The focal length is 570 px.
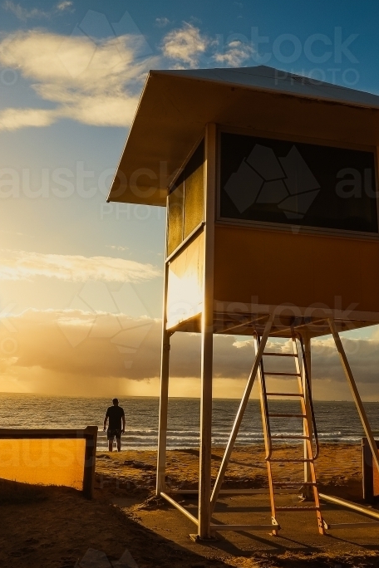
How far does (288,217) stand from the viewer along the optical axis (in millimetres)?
8524

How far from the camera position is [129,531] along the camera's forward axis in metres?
7.83

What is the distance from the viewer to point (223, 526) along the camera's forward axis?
26.3 ft

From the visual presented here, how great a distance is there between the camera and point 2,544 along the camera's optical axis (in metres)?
7.11

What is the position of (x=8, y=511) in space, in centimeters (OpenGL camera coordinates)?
(-266, -333, -867)

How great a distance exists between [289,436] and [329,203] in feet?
11.5

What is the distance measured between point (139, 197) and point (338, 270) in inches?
195

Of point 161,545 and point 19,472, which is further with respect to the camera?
point 19,472

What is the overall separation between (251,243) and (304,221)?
0.95m

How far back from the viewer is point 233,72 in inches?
324

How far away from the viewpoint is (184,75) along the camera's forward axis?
24.0 feet

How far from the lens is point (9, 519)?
8.22 m

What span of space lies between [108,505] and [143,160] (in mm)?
5789

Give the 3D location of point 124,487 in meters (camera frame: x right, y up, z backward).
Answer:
(-1.27, -3.96, -11.47)

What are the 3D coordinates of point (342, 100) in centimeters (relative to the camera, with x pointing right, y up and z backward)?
(212, 255, -780)

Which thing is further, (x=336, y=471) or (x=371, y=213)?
(x=336, y=471)

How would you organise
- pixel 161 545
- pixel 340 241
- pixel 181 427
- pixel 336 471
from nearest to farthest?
pixel 161 545 < pixel 340 241 < pixel 336 471 < pixel 181 427

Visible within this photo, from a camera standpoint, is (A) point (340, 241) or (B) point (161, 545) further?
(A) point (340, 241)

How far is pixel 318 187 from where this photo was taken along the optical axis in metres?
8.72

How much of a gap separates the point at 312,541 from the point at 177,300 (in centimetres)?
426

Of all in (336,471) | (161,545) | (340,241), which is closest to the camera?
(161,545)

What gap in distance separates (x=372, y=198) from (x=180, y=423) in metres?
60.2

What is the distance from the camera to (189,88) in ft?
24.7
